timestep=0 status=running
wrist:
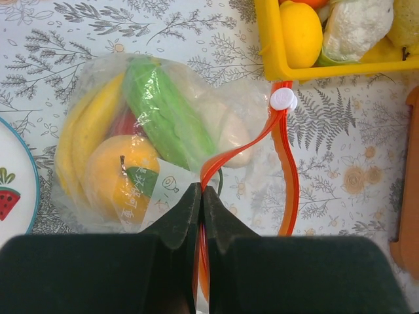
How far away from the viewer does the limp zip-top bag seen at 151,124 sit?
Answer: 216 millimeters
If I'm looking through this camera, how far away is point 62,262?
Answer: 31 millimeters
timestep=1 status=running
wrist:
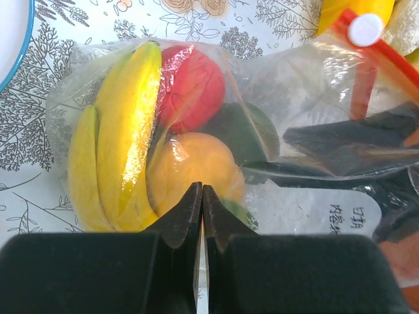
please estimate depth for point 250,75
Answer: 283 millimeters
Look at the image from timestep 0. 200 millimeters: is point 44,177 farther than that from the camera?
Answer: yes
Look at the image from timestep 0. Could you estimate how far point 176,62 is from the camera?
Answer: 329 millimeters
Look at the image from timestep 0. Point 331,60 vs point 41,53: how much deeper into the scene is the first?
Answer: 46 millimeters
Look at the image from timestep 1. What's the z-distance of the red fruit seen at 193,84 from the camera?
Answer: 189 millimeters
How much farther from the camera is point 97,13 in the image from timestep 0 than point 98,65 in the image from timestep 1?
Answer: 104 millimeters
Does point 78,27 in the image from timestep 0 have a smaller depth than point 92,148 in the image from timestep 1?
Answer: no
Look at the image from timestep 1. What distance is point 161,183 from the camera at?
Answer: 176 millimeters
